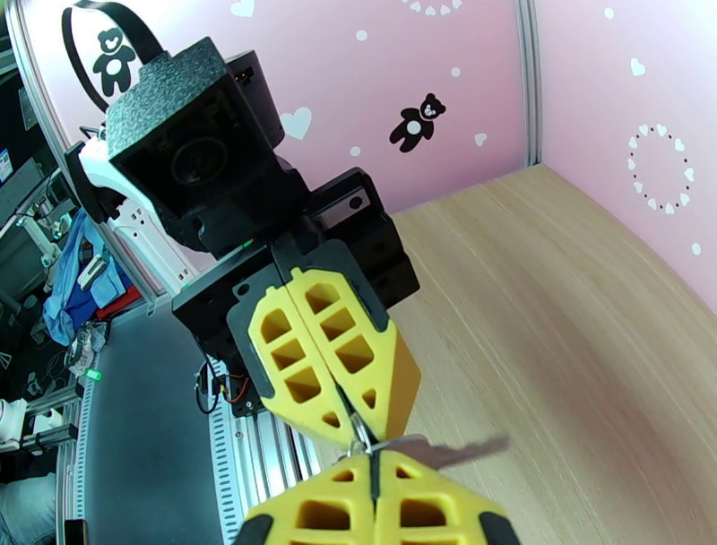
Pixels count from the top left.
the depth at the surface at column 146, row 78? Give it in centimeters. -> 8.3 centimeters.
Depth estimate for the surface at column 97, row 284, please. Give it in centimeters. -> 75.5 centimeters.
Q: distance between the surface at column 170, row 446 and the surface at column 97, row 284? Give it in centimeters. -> 52.0 centimeters.
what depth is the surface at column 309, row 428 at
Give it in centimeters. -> 11.0 centimeters.
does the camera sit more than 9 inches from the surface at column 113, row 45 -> Yes.
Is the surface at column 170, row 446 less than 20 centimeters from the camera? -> No.
